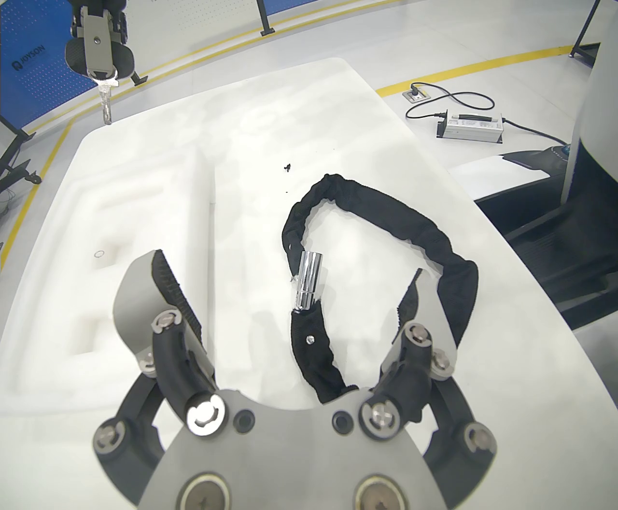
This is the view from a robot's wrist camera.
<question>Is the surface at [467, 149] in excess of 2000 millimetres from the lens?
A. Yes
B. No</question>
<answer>B</answer>
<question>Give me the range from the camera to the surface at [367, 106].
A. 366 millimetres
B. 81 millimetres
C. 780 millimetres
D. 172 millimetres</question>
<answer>A</answer>
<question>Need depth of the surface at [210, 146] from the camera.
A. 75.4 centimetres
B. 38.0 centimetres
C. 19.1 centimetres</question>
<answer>B</answer>
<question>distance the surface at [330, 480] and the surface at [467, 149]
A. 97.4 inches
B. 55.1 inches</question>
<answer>B</answer>
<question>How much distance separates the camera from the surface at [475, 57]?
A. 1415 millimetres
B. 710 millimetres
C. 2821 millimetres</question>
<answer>A</answer>
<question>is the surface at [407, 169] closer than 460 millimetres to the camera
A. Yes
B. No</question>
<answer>A</answer>
